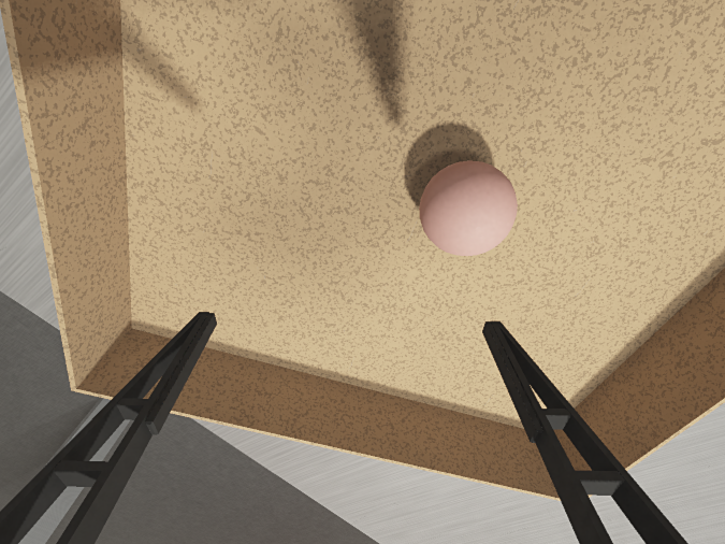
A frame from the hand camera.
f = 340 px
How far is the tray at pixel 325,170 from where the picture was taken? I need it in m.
0.158 m
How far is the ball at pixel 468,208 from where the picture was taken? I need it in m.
0.126 m
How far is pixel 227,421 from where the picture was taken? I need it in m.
0.186 m
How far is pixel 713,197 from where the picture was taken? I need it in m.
0.158 m
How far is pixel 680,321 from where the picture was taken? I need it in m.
0.190 m
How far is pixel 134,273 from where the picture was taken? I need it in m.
0.192 m
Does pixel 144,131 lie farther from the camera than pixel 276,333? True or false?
false
